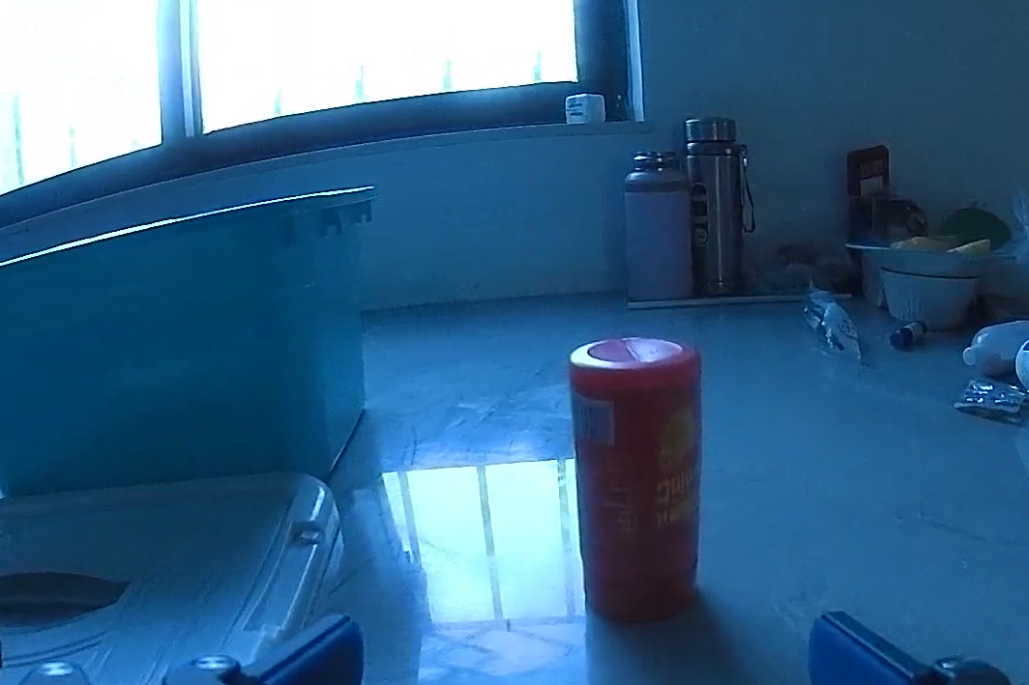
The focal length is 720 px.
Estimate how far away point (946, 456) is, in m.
0.41
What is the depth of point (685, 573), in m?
0.28
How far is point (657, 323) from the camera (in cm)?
76.9
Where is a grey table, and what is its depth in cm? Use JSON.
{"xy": [890, 519], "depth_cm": 34.7}
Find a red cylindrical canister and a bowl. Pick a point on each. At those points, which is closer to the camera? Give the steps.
Red cylindrical canister: pixel (635, 478), depth: about 25.7 cm
Bowl: pixel (926, 286), depth: about 69.6 cm
Comparison: 25.7 < 69.6
Closer to the camera: red cylindrical canister
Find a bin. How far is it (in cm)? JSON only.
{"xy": [163, 344], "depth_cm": 34.9}
